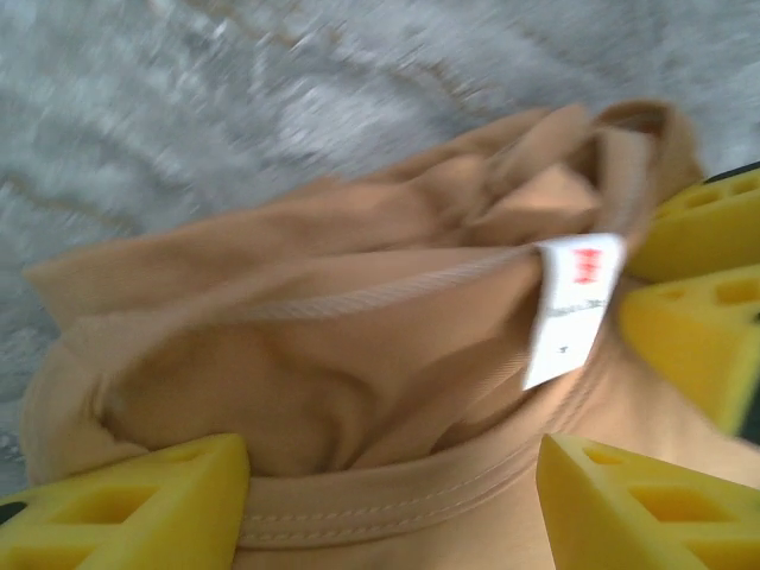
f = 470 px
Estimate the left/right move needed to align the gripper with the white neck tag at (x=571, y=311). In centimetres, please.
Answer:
4.0 right
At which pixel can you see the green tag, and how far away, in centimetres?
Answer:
Not in the image
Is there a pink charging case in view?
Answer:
No
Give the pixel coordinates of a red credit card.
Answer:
Not in the image
